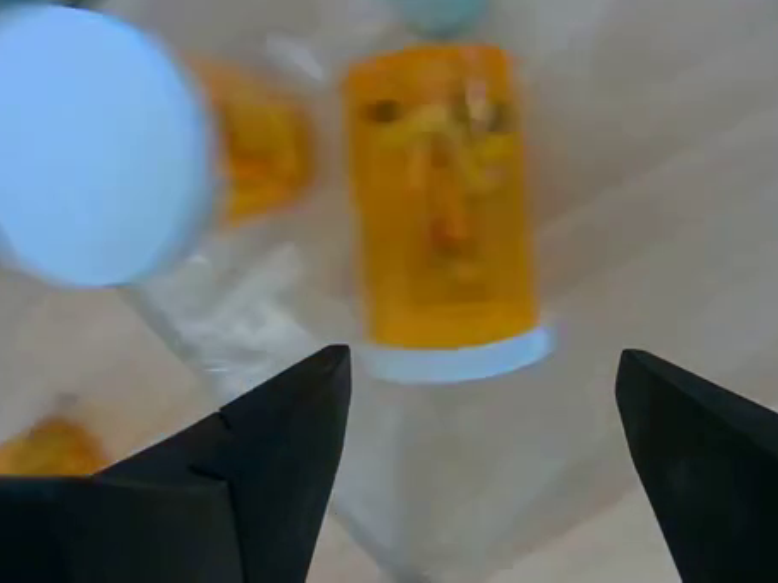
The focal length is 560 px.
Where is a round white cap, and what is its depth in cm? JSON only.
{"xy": [72, 129], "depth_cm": 8.7}
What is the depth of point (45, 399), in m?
0.24
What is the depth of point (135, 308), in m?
0.22
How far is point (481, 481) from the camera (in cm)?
17.1
